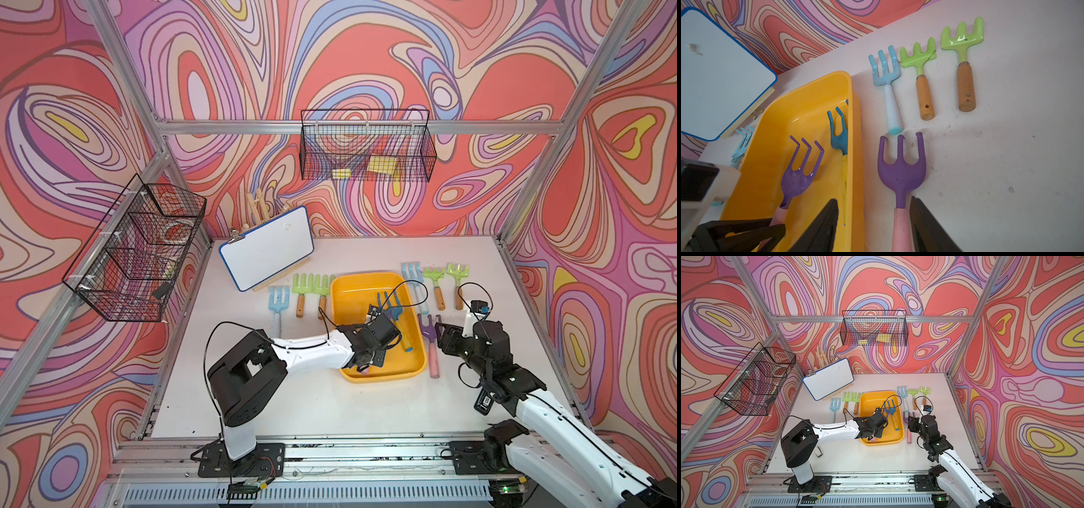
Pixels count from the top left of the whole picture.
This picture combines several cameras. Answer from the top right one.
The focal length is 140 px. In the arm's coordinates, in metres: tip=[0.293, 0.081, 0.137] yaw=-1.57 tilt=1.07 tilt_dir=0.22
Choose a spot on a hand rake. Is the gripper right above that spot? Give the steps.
Hand rake: at (798, 181)
Spot straight below the gripper: (910, 214)
Error right in the picture ≈ -0.184 m
Error up in the picture ≈ 0.046 m
Picture right, in the arm's axes = (cos(yaw), sin(yaw)) = (cos(-1.57), sin(-1.57)) = (0.001, -1.000)
Picture up, in the arm's axes = (-sin(yaw), cos(yaw)) = (1.000, 0.001)
Move = error right × picture right + error up × picture up = -0.184 × (0.001, -1.000) + 0.046 × (1.000, 0.001) = (0.046, 0.184) m
Goal = tip + move = (0.293, 0.081) + (0.046, 0.184) = (0.339, 0.265) m
Distance to move = √(0.046² + 0.184²) = 0.190 m
Lined up (within 0.02 m)? 0.190 ≥ 0.02, so no
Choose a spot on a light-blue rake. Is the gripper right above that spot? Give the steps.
Light-blue rake: at (886, 72)
Spot straight below the gripper: (910, 214)
Error right in the picture ≈ -0.023 m
Error up in the picture ≈ 0.269 m
Picture right, in the arm's axes = (cos(yaw), sin(yaw)) = (cos(-1.57), sin(-1.57)) = (0.001, -1.000)
Picture up, in the arm's axes = (-sin(yaw), cos(yaw)) = (1.000, 0.001)
Move = error right × picture right + error up × picture up = -0.023 × (0.001, -1.000) + 0.269 × (1.000, 0.001) = (0.269, 0.023) m
Goal = tip + move = (0.293, 0.081) + (0.269, 0.023) = (0.562, 0.104) m
Distance to move = √(0.269² + 0.023²) = 0.270 m
Lined up (within 0.02 m)? 0.270 ≥ 0.02, so no
